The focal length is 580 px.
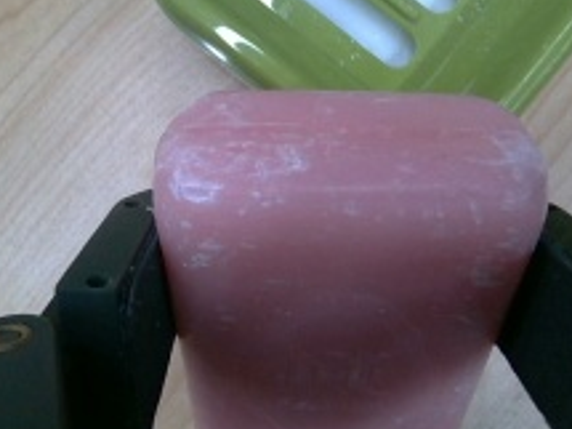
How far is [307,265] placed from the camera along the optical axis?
0.080 metres

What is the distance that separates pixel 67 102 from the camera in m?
0.161

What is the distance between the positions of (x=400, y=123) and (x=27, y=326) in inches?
2.19

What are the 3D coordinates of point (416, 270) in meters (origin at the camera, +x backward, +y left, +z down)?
(-0.080, -0.018, 0.008)

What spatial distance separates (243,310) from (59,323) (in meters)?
0.026

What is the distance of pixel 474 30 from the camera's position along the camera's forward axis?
149mm

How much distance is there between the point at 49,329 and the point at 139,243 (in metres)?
0.017

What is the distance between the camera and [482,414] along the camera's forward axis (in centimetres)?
16.9

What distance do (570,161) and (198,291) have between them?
0.123 meters

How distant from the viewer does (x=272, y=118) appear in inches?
3.19

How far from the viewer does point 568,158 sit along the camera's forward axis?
162 mm

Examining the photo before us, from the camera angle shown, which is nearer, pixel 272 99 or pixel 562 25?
pixel 272 99

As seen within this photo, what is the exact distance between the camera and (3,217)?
6.54 inches

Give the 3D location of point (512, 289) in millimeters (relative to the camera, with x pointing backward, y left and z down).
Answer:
(-85, -33, 11)

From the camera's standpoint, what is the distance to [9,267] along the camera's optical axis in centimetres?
16.8

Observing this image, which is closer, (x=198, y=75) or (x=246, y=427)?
(x=246, y=427)
